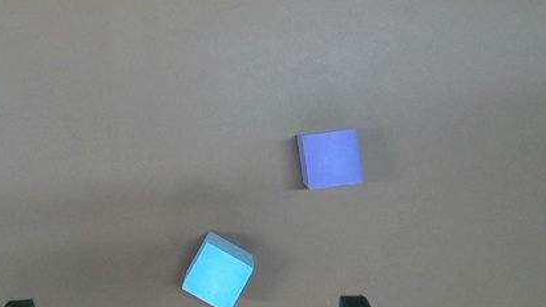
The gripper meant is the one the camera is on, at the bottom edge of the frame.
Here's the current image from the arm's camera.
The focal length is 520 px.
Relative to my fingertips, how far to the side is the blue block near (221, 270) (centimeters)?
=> Right: 1.3 centimeters.
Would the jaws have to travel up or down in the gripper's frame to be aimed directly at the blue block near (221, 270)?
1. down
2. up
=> 1. down
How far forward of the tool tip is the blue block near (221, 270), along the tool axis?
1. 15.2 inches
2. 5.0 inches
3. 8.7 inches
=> 1. 15.2 inches
